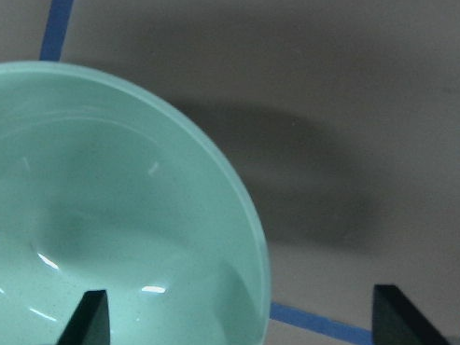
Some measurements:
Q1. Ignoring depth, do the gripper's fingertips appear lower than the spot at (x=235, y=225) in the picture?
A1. Yes

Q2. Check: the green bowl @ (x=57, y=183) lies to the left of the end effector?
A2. Yes

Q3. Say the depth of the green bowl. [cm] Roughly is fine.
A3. 20 cm

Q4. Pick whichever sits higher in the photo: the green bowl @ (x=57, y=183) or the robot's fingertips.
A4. The green bowl @ (x=57, y=183)

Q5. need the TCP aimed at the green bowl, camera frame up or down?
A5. Up

